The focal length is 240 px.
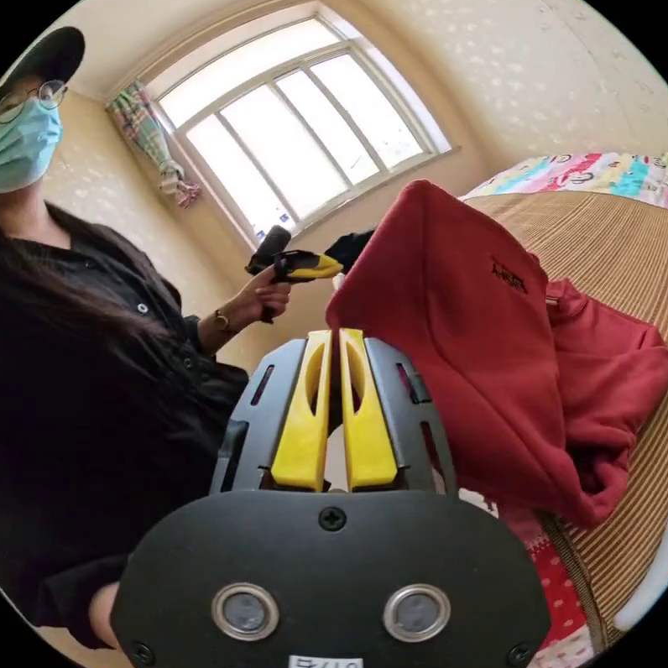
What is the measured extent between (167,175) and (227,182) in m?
0.441

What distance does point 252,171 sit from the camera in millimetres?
1384

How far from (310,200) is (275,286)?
1.431 metres

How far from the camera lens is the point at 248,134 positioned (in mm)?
1291

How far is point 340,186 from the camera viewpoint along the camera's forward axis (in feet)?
4.940

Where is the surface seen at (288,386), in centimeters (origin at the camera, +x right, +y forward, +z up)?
(-1.7, 8.4, -1.9)

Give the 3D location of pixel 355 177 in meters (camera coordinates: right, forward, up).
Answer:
(0.158, 1.490, 1.130)

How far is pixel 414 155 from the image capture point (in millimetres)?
1410

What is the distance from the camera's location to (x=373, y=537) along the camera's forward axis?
40mm

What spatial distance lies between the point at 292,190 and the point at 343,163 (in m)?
0.421

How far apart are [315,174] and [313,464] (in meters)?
1.832

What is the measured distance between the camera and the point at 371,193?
141.5 centimetres

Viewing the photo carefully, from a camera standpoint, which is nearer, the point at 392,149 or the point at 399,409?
the point at 399,409

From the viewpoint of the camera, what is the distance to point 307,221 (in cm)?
155.3

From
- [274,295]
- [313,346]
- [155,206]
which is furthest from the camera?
[155,206]

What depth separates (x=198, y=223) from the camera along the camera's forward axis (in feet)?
4.651

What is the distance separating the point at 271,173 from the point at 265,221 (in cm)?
36.6

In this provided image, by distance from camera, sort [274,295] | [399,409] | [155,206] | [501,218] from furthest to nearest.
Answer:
1. [155,206]
2. [501,218]
3. [274,295]
4. [399,409]

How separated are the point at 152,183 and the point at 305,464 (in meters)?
2.049

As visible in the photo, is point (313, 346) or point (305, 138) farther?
point (305, 138)

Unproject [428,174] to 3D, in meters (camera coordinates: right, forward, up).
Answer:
(0.654, 1.339, 1.102)

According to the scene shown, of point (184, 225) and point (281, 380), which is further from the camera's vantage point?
point (184, 225)

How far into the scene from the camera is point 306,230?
1.507 m
